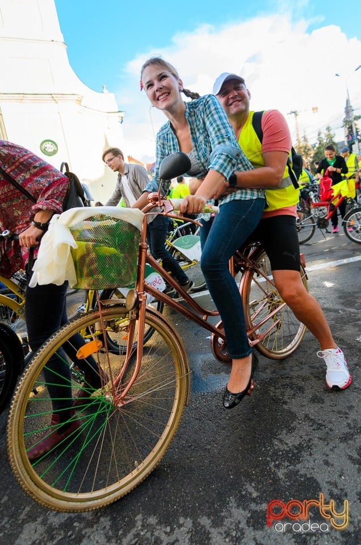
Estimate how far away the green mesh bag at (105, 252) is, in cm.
131.6
